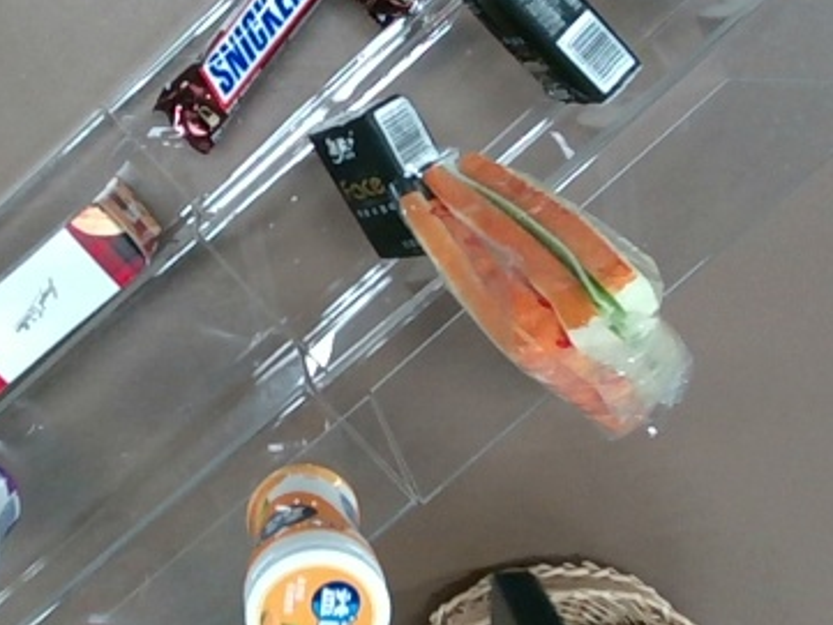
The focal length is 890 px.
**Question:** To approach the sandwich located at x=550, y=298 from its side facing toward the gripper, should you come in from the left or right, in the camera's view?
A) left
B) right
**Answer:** A

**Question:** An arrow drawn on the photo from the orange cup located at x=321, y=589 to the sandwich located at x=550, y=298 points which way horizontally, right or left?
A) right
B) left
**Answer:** A

